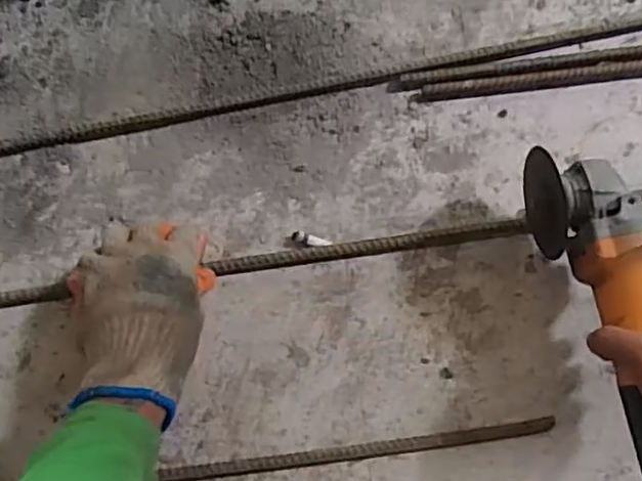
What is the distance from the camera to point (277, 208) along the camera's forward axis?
1.857 ft

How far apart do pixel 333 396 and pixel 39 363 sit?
9.66 inches

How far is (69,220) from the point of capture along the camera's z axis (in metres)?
0.555

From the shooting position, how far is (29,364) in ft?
1.741

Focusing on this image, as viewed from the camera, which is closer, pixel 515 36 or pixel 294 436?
pixel 294 436

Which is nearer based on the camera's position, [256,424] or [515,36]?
[256,424]

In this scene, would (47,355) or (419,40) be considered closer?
(47,355)

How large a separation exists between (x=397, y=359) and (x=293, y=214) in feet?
0.507

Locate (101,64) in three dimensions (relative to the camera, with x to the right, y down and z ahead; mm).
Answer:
(-196, -157, 573)

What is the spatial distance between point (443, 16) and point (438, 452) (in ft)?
1.277

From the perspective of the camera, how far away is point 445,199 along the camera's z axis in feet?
1.884

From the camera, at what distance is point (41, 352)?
20.93 inches

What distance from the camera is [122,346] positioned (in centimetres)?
44.3

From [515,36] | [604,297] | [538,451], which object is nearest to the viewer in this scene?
[604,297]

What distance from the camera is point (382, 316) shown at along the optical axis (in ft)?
1.826

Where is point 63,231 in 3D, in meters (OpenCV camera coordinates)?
(-0.222, -0.008, 0.555)

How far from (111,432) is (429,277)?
0.983 feet

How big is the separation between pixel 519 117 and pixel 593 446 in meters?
0.293

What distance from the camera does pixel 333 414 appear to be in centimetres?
54.0

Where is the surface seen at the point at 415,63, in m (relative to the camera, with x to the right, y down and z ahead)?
(0.085, -0.160, 0.585)

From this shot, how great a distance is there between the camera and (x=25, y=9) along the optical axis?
0.577 metres

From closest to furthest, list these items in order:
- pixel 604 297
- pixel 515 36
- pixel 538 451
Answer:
pixel 604 297, pixel 538 451, pixel 515 36

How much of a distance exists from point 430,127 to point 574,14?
176mm
